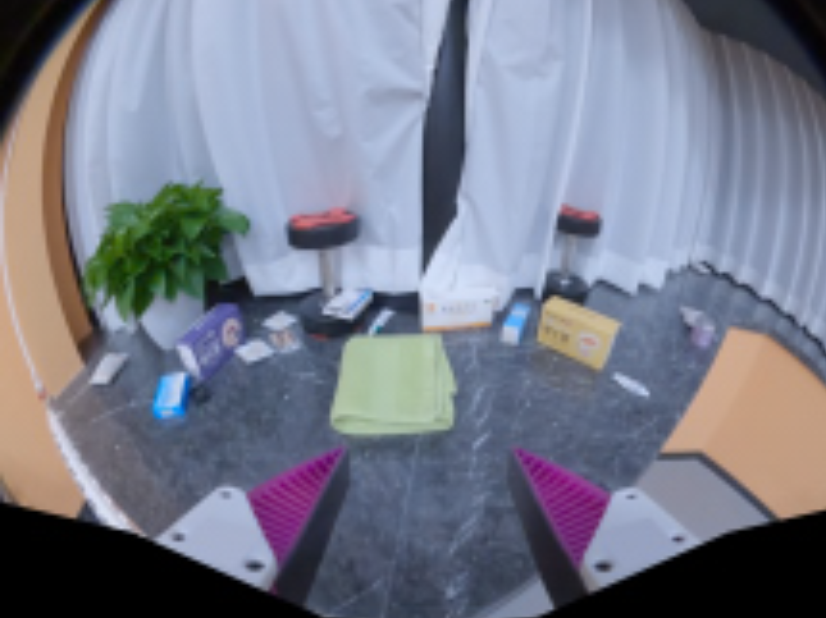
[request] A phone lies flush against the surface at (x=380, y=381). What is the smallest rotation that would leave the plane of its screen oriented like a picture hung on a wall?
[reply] 75 degrees
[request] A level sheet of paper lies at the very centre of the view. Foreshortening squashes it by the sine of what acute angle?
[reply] 30 degrees
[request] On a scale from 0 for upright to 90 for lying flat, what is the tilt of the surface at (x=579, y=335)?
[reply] 5 degrees
